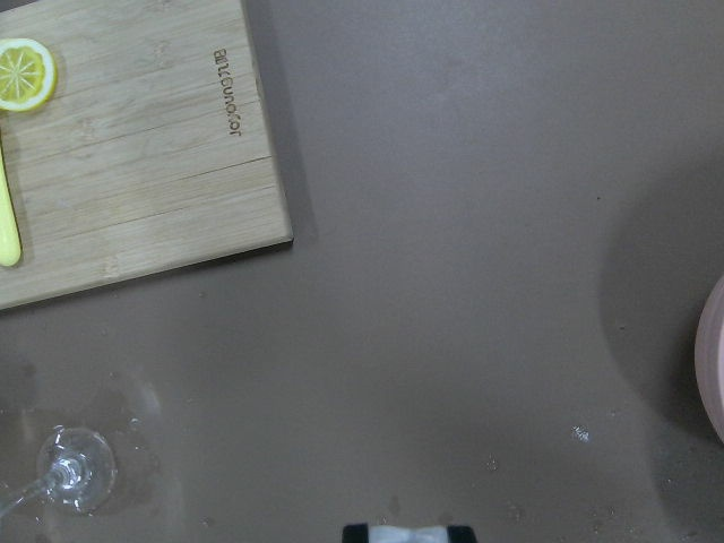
Operator: Estimate the camera's range to the spot at (554, 261). Use centimetres. Round it. Spell it out.
Robot: Thirty-eight centimetres
Operator: Please tell me the depth of the spot at (532, 352) as seen from the camera. Use centimetres. Round it. Spell it out.
Robot: Thirty-eight centimetres
Operator: Compute the depth of the spot at (325, 158) in camera coordinates. Use centimetres. Round it. Spell it out.
Robot: Forty-one centimetres
Operator: camera to the spot at (339, 261) distance pls
Use centimetres. Round it. Spell it out.
Robot: Forty centimetres
Operator: Tell me how far into the scene the spot at (45, 115) sits, measured from the camera. Use centimetres. Round it. Spell it out.
Robot: Forty-two centimetres
Operator: What's the distance to the spot at (105, 179) from the camera position in centimetres? Round it. Spell it out.
Robot: Forty-one centimetres
Operator: does the spot at (509, 439) sit further than 20 centimetres away from the lens
Write 1 for yes and 0 for no.
Robot: 1
